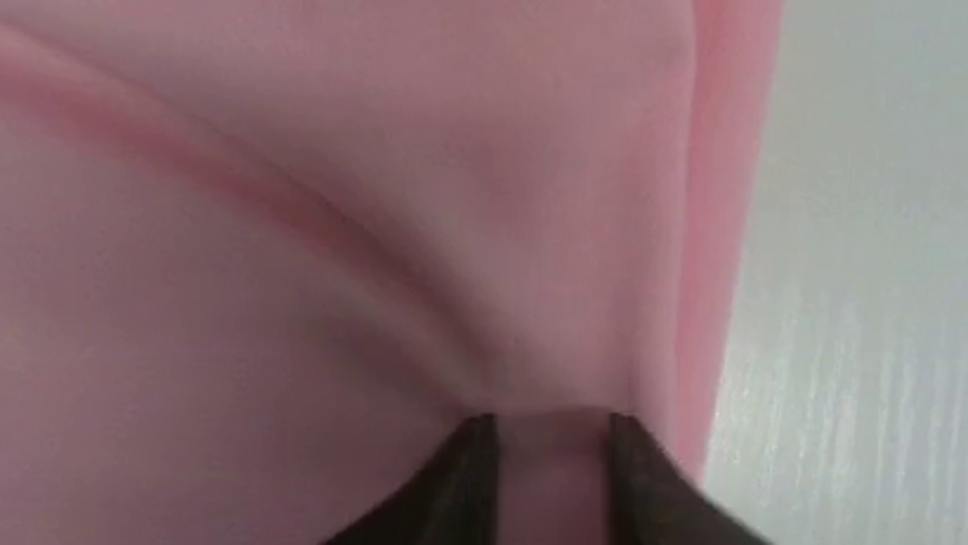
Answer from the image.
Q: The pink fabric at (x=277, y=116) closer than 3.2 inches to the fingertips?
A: yep
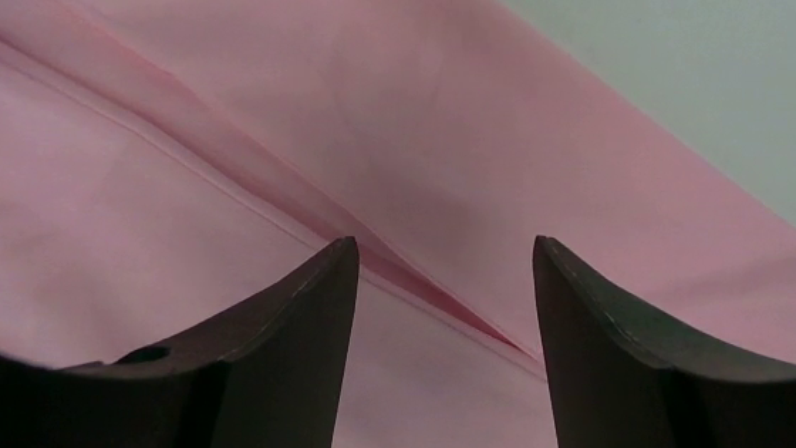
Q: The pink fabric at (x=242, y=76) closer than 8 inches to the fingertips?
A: yep
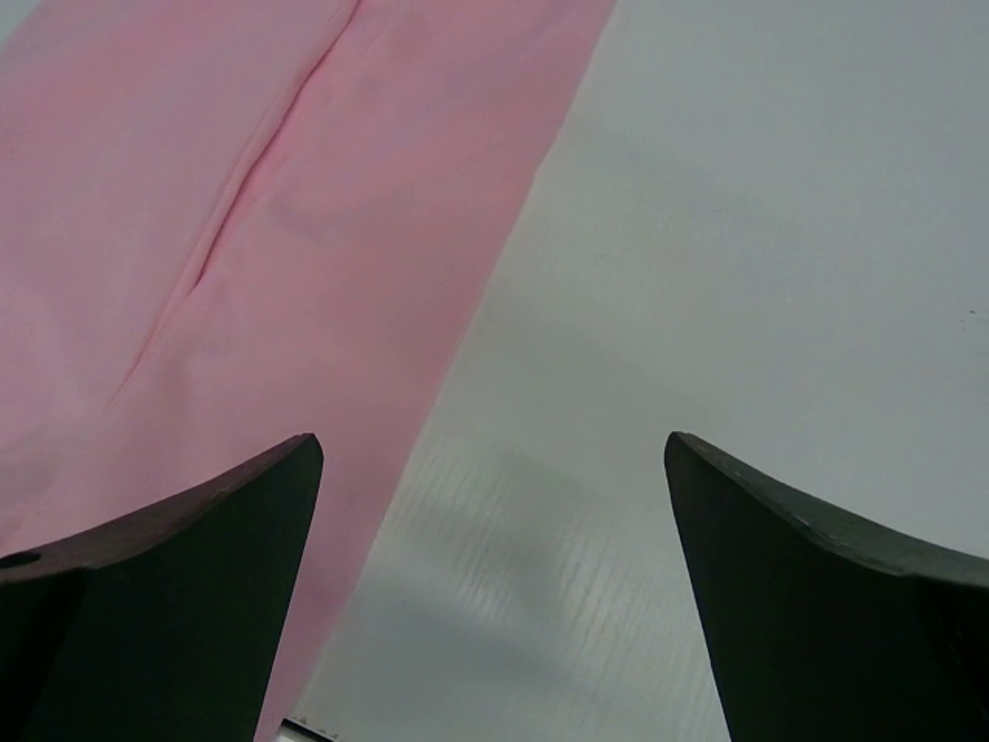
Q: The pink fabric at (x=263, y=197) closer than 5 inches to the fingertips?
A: nope
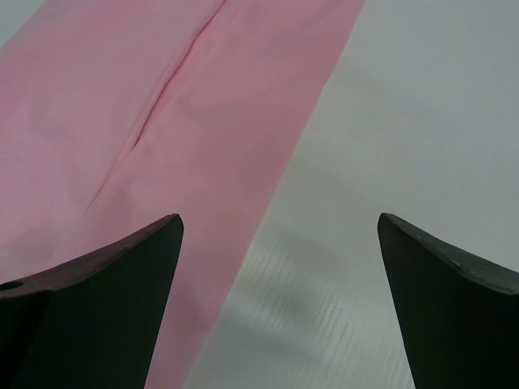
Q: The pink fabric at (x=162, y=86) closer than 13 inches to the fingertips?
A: yep
